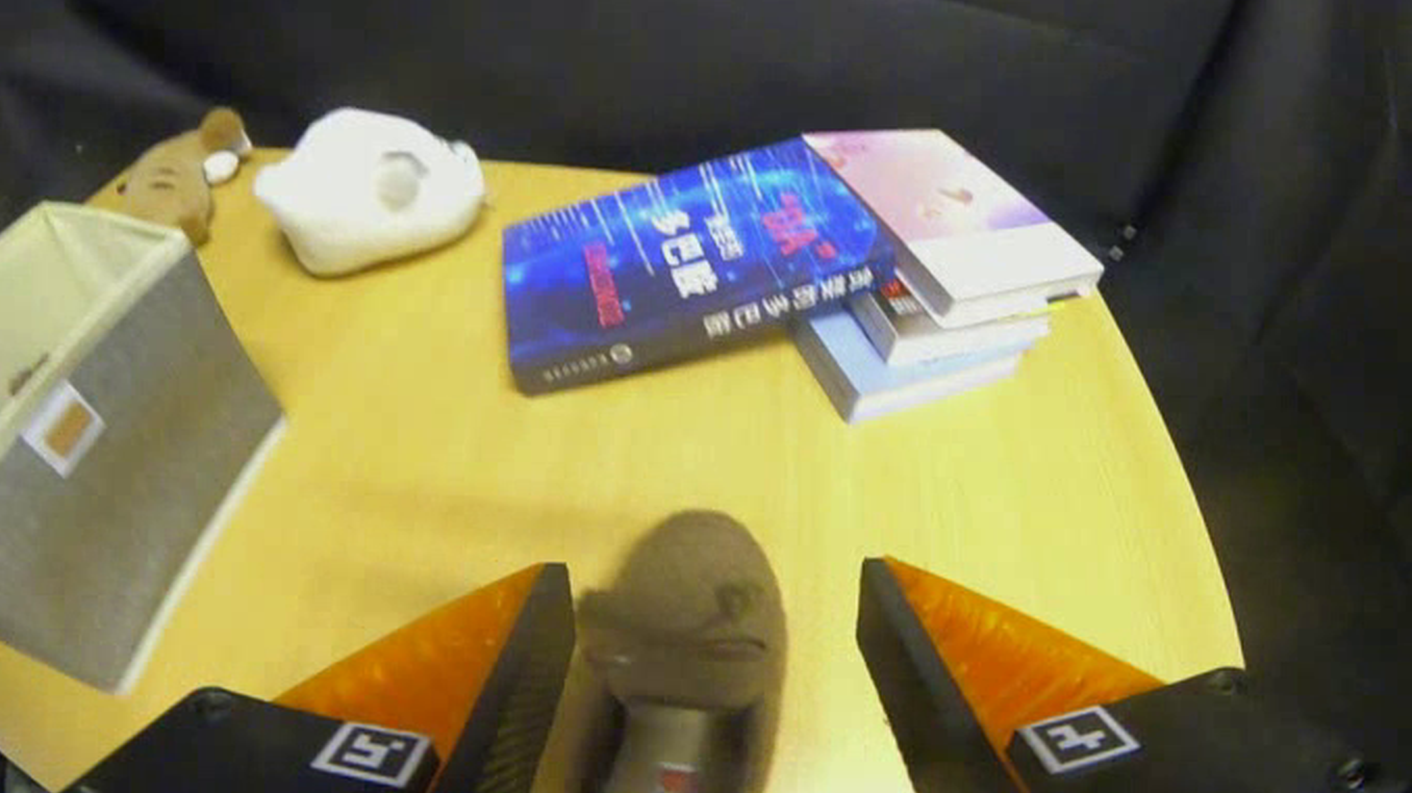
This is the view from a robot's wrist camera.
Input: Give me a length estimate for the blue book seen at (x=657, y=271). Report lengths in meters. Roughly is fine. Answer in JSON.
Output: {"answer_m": 0.26}
